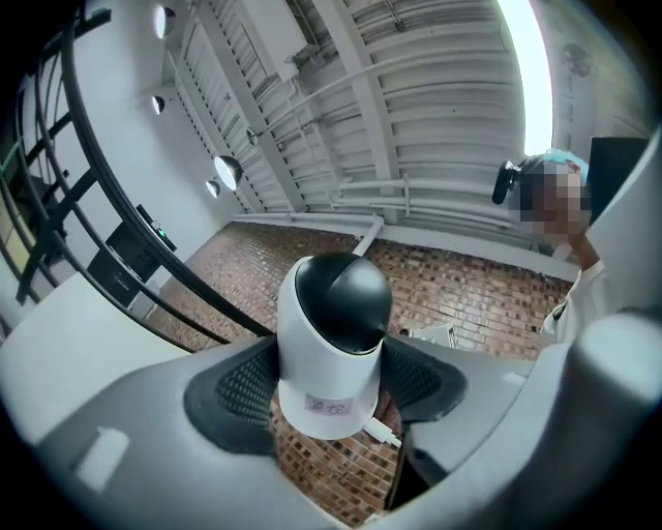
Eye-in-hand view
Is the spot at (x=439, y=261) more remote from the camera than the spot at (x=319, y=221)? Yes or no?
No.

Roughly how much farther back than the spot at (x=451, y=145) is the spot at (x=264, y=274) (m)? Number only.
0.94

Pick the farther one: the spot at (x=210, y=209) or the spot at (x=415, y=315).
spot at (x=210, y=209)

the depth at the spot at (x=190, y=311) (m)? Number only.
2.04

